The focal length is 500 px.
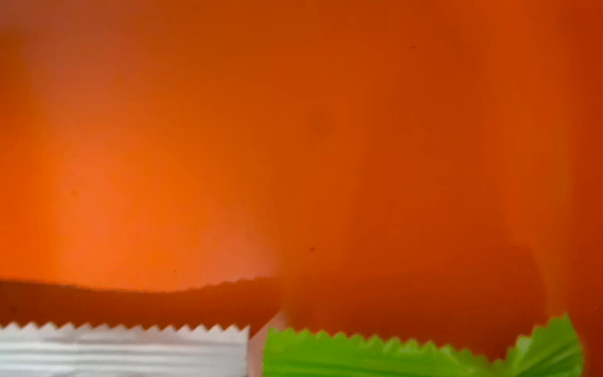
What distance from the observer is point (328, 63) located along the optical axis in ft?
0.286

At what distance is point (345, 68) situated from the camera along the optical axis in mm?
87

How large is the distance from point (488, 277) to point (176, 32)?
7.0 centimetres

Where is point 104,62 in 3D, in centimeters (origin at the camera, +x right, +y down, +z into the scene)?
(-3.3, -2.1, 9.7)

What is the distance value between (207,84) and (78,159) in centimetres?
2.7

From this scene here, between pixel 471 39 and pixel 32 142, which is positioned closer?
pixel 471 39

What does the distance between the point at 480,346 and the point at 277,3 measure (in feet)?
0.230

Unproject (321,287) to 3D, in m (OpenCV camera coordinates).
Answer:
(0.005, 0.017, 0.099)

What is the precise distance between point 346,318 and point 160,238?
0.037 metres

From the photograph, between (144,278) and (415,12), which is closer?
(415,12)

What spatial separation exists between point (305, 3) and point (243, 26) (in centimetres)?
1.2

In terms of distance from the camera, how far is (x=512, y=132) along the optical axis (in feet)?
0.271

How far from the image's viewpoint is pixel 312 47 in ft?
0.286

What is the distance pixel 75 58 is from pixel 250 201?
0.126 ft

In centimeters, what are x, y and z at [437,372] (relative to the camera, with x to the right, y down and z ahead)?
(2.1, 2.6, 7.6)

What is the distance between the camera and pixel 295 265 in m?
0.099

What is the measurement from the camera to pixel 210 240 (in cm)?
10.1

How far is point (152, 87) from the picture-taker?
0.096 metres

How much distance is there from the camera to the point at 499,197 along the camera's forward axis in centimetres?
8.6

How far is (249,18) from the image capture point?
0.088 m
